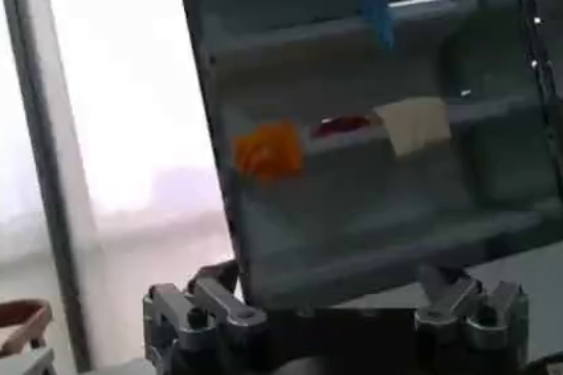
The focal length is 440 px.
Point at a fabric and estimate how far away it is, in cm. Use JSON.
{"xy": [413, 118], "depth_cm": 129.0}
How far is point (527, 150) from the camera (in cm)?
134.3
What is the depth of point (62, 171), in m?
1.716
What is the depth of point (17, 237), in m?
1.691
